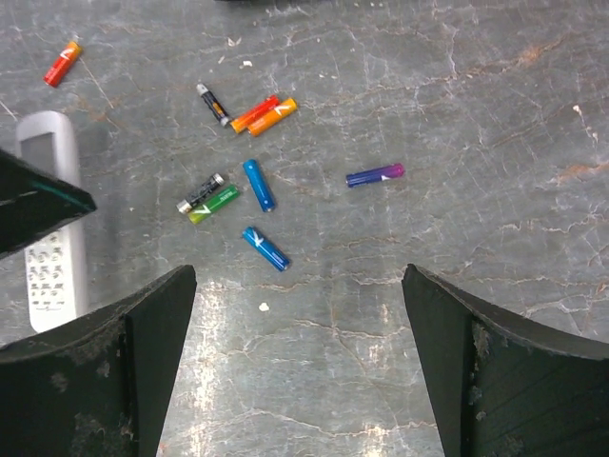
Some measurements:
The forward distance from the fingertips along the gripper's axis to the green battery at (202, 211) is 4.5in.
From the fingertips, the nearer of the blue battery at (252, 235) and the remote control is the blue battery.
Lining my fingers up with the green battery at (202, 211) takes a sideways move of 2.9in left.
